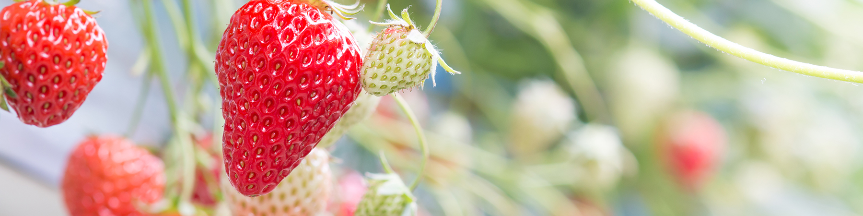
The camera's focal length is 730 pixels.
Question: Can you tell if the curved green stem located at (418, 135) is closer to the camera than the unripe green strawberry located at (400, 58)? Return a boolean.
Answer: false

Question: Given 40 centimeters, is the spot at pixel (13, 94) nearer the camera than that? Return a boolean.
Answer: true

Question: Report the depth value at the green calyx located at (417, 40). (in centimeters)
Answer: It's 16.5 centimeters away.

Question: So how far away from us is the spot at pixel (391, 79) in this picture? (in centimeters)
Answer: Looks like 16.4 centimeters.

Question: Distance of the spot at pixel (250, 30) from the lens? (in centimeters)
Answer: Somewhere near 17.0 centimeters.

